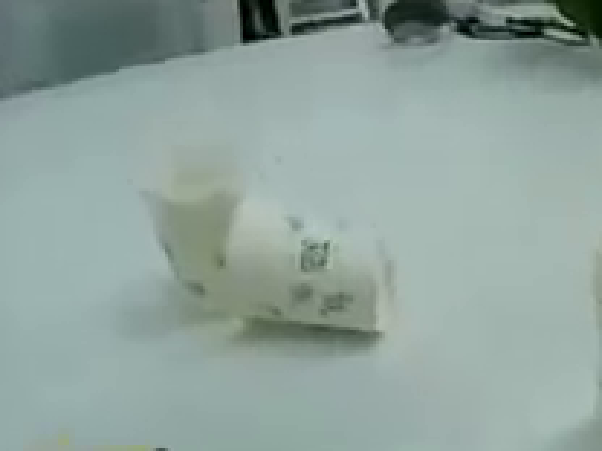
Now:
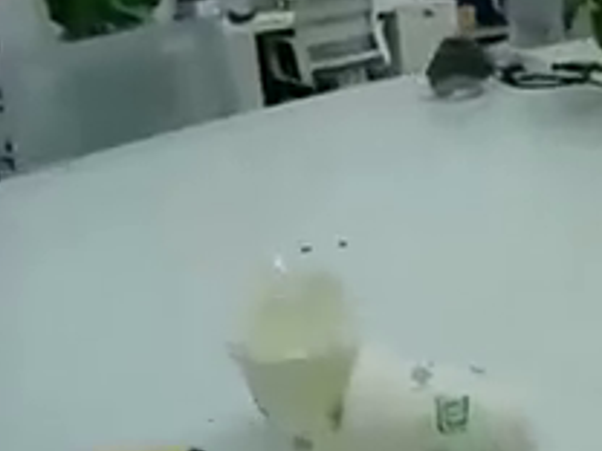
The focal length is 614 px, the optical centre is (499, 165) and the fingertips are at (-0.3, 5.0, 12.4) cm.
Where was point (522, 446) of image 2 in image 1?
[372, 289]
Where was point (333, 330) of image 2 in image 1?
[225, 183]
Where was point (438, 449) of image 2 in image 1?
[299, 286]
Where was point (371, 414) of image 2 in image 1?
[249, 256]
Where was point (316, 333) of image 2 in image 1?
[212, 186]
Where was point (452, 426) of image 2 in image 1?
[314, 266]
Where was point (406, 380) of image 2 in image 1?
[282, 227]
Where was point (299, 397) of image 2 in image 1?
[193, 243]
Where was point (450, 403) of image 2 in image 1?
[313, 246]
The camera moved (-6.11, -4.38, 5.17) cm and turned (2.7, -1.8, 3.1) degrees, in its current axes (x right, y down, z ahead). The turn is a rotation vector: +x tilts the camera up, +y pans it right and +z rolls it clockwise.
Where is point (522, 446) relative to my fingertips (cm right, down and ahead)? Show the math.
Same point in image 1: (372, 289)
Lens distortion: significant, but it mostly cancels in the depth
Without the rotation = (372, 289) rotated by (-2.7, 1.8, -3.1) degrees = (398, 325)
Disparity in x = 398 − 522 = -124 px
Pixels from centre = 398 − 499 = -101 px
Depth = (focal length × move right − pixels from centre × move ahead) ÷ disparity = (614 × (-6.11) − (-101) × 5.17) ÷ (-124) = (-3751.54 − (-522.17)) ÷ (-124) = -3229.37 ÷ (-124) = 26.0 cm
Right of the camera ≈ 1.0 cm
Down from the camera ≈ 12.9 cm
Offset = (right, down, depth) − fingertips = (1.0, 12.9, 26.0) − (-0.3, 5.0, 12.4) = (1.3, 7.9, 13.6) cm
If I closed now, would that point be between the fingertips? no
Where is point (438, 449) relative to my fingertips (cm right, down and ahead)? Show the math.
Same point in image 1: (299, 286)
Lens distortion: too large to triangulate
Depth ≈ 25.3 cm
Right of the camera ≈ -2.7 cm
Down from the camera ≈ 12.7 cm
Offset = (right, down, depth) − fingertips = (-2.7, 12.7, 25.3) − (-0.3, 5.0, 12.4) = (-2.4, 7.7, 12.9) cm
If I closed now, would that point be between the fingertips? no
